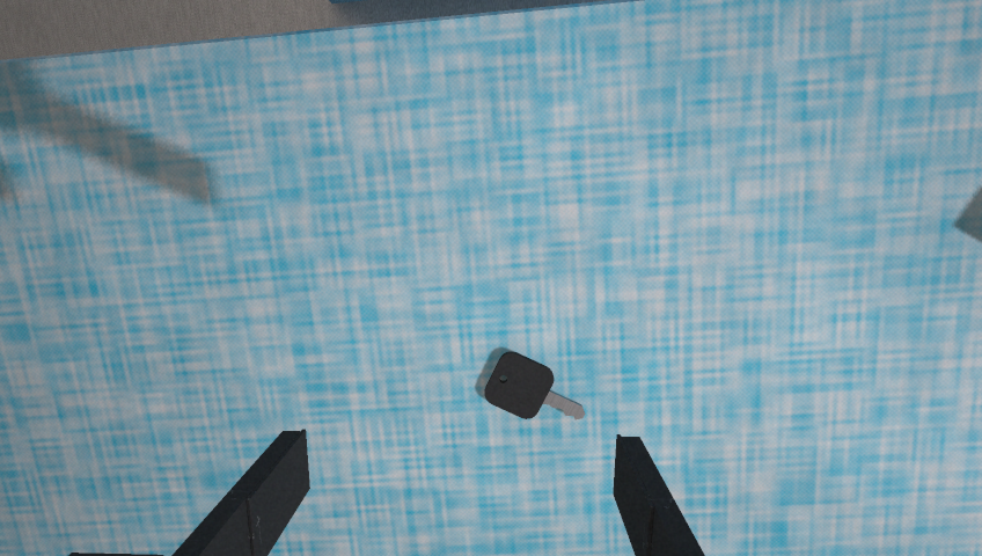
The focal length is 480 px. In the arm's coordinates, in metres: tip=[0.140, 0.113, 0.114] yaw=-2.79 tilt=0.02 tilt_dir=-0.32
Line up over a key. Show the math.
Key: pixel (526, 388)
Going straight down, the gripper lands at: (482, 339)
Error right in the picture ≈ 0.021 m
Error up in the picture ≈ -0.023 m
Picture right, in the arm's axes = (cos(yaw), sin(yaw)) = (cos(-2.79), sin(-2.79)) = (-0.939, -0.344)
Picture up, in the arm's axes = (-sin(yaw), cos(yaw)) = (0.344, -0.939)
Move = error right × picture right + error up × picture up = 0.021 × (-0.939, -0.344) + (-0.023) × (0.344, -0.939) = (-0.028, 0.014) m
Target = tip + move = (0.140, 0.113) + (-0.028, 0.014) = (0.112, 0.127) m
Length of the move = √((-0.028)² + 0.014²) = 0.031 m
Lined up to begin with (within 0.02 m)? 0.031 ≥ 0.02, so no
